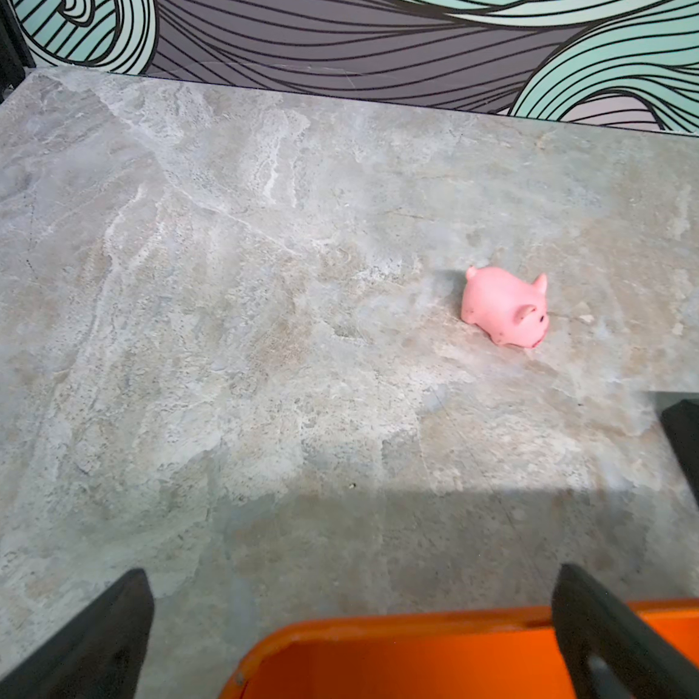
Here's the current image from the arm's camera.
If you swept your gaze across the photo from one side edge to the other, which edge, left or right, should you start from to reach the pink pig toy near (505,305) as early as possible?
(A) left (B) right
B
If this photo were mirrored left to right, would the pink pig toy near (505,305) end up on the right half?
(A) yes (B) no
B
